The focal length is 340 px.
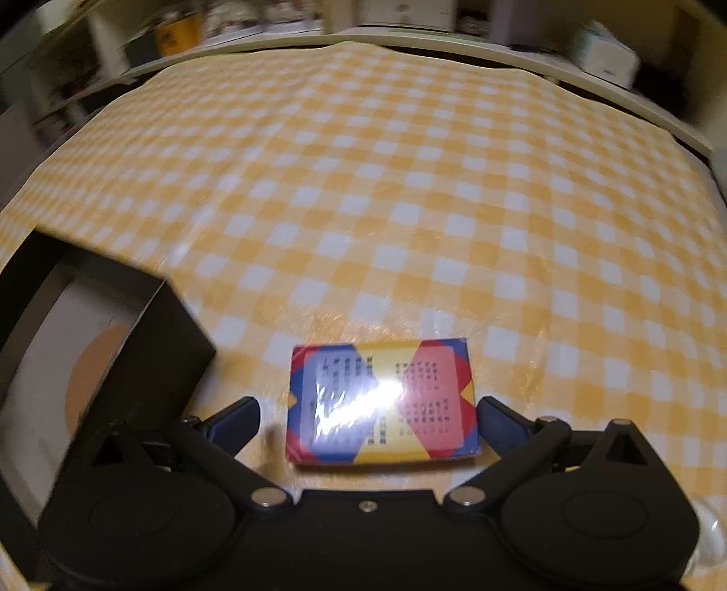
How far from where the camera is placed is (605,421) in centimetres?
14.8

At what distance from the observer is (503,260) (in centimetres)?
20.2

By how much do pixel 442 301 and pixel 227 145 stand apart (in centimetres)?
26.1

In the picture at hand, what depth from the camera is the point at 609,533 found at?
37 millimetres

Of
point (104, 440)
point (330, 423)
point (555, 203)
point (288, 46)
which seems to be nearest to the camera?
point (104, 440)

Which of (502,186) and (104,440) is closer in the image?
(104,440)

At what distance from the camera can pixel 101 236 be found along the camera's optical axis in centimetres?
23.7

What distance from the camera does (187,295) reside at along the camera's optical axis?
0.673ft

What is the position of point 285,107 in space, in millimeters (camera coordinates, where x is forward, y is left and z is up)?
(304, 94, 222)

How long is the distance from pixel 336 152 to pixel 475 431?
0.25 m

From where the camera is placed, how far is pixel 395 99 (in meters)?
0.31

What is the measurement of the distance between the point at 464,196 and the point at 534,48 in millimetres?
433

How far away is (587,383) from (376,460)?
0.417ft

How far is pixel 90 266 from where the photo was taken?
169 mm

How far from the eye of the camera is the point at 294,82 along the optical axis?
338 mm

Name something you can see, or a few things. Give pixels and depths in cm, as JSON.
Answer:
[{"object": "box", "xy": [150, 336], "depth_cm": 12.8}, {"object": "coaster", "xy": [91, 368], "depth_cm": 16.4}, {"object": "colourful wrapped card pack", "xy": [381, 402], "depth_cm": 12.8}]

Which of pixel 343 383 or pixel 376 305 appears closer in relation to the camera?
pixel 343 383

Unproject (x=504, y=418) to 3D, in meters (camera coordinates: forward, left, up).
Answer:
(0.105, -0.045, -0.035)
